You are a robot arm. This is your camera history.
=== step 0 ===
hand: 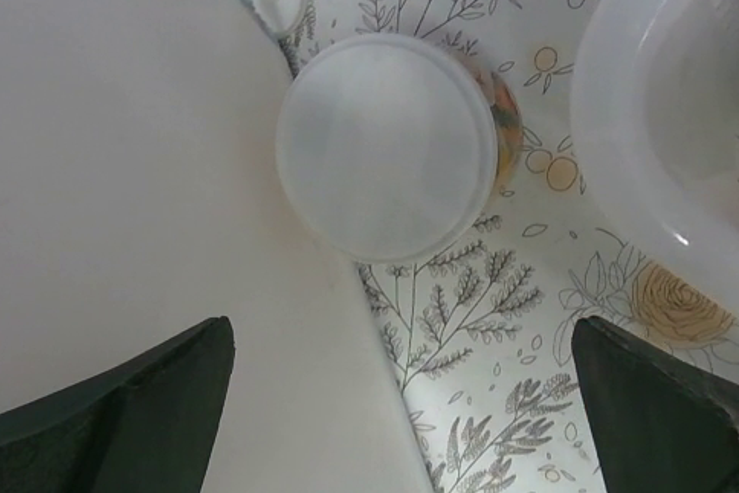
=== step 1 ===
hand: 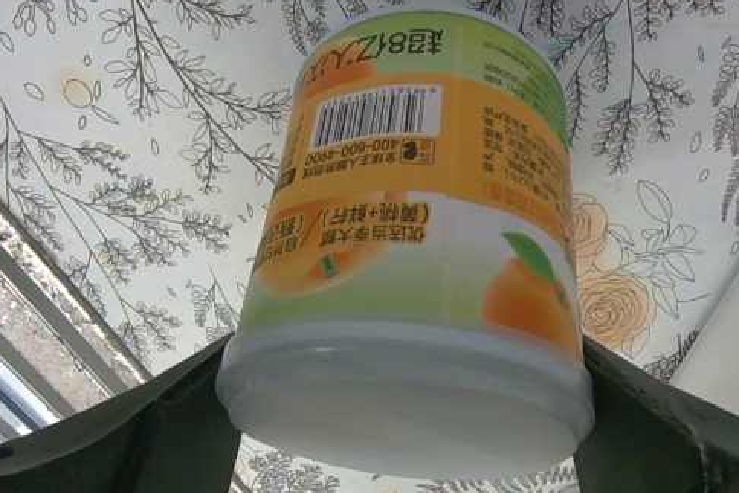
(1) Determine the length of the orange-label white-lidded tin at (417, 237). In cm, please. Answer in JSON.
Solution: {"result_cm": 10.5}
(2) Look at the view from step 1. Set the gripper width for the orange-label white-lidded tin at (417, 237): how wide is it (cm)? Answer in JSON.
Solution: {"result_cm": 6.3}
